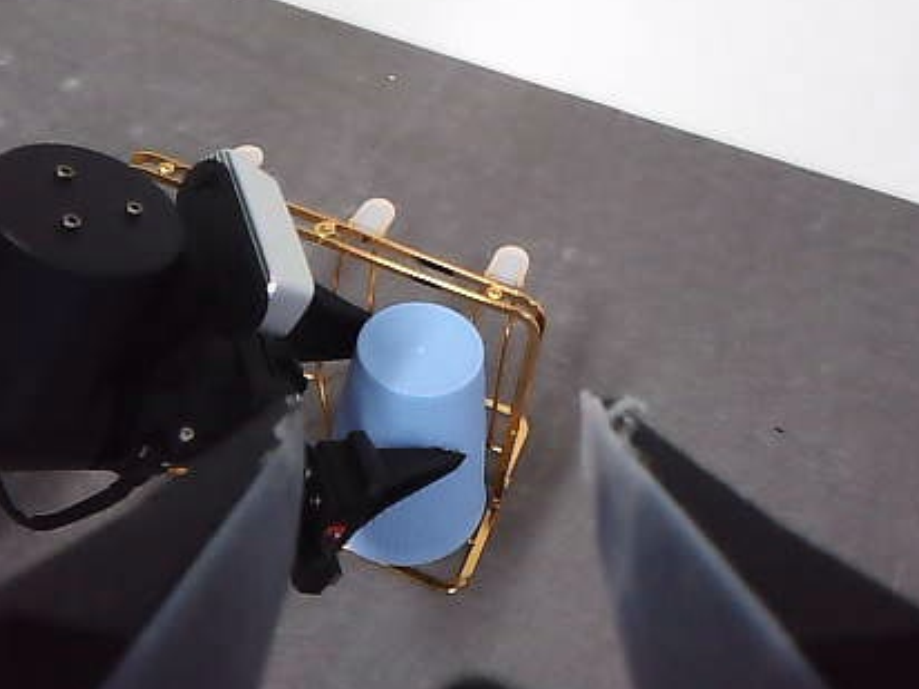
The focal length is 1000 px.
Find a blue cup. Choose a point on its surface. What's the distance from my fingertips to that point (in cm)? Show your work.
Where the fingertips would meet: at (472, 472), depth: about 12.3 cm
Blue cup: at (413, 391), depth: about 36.6 cm
Ahead = object depth - fingertip depth = 36.6 - 12.3 = 24.3 cm
Right of the fingertips: about -1.9 cm
Down from the fingertips: about 2.9 cm
Distance = sqrt(ahead^2 + right^2 + down^2) = sqrt(24.3^2 + (-1.9)^2 + 2.9^2) = 24.5 cm
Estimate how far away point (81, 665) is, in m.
0.066
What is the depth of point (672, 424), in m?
0.641
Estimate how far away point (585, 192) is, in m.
0.789
